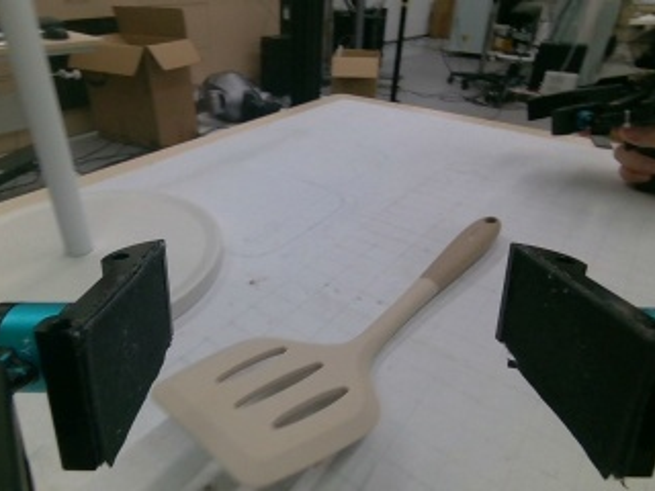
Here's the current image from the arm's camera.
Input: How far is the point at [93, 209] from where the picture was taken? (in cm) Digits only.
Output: 37.0
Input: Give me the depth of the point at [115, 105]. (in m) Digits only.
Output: 2.274
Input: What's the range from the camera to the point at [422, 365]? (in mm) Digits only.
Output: 255
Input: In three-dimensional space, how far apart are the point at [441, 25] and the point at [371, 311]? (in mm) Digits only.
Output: 5592
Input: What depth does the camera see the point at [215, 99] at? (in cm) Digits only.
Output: 253.3
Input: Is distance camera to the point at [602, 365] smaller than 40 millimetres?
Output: No.
